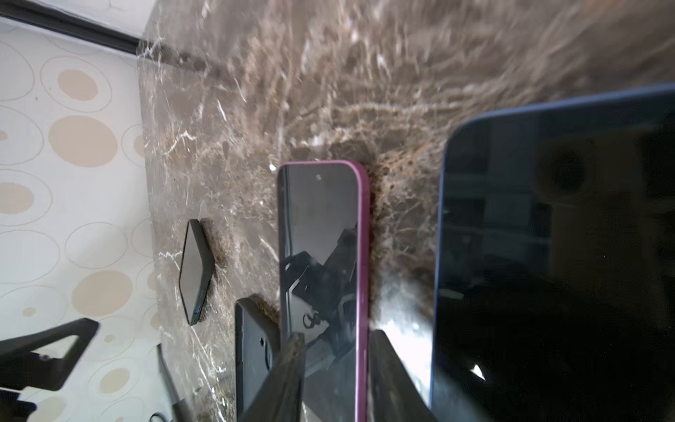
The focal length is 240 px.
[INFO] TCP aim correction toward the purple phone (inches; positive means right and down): (-0.2, -1.6)
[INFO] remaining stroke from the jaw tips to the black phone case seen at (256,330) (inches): 2.7
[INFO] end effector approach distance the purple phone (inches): 2.0
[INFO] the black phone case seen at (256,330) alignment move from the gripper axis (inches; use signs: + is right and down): (-2.5, 3.2)
